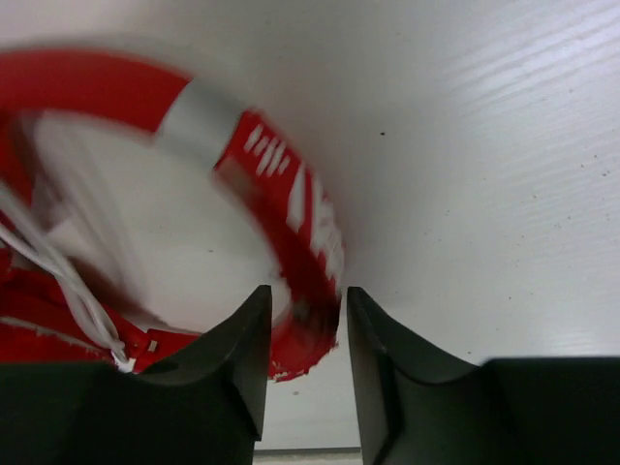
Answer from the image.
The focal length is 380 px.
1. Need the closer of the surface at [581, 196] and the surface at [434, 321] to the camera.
surface at [581, 196]
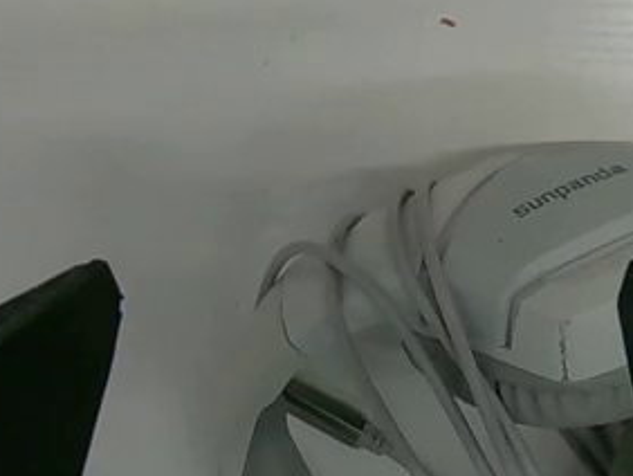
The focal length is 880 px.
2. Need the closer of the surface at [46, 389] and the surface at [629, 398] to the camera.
surface at [46, 389]
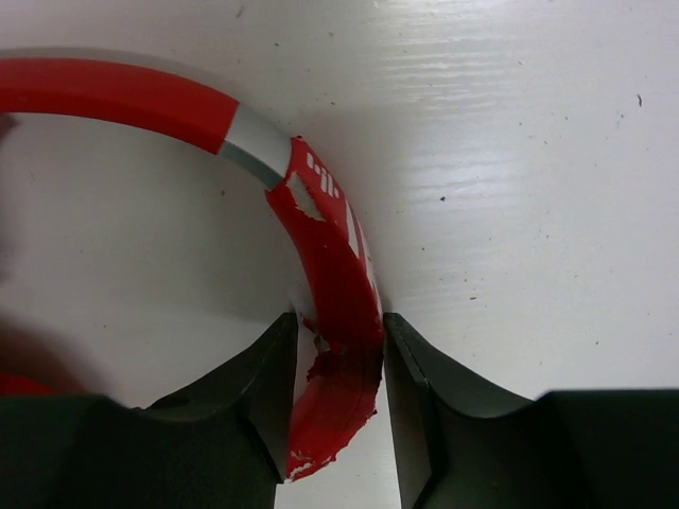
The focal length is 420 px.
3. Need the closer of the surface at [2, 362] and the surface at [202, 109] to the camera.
surface at [202, 109]
